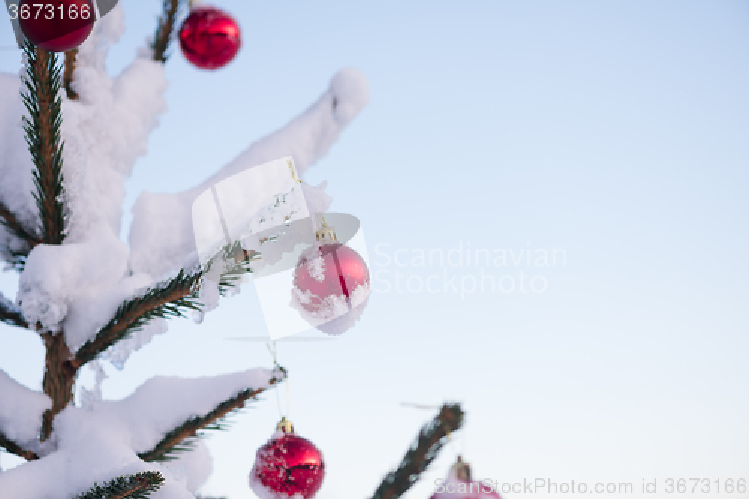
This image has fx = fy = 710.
More than 2 cm wide: is that true of the red christmas ball ornament at x=330, y=283? (Y/N)
Y.
The red christmas ball ornament at x=330, y=283 length (cm)? Reply in plain English.
The estimate for the length of the red christmas ball ornament at x=330, y=283 is 7.8 cm.
Along the viewing direction, how far away is the red christmas ball ornament at x=330, y=283 (cm)? Reply in plain English.
The depth of the red christmas ball ornament at x=330, y=283 is 48.4 cm.
How far does the camera sit from the pine tree branch at x=45, y=138 (cm)? Reply in plain English.
The range from the camera to the pine tree branch at x=45, y=138 is 47.7 cm.
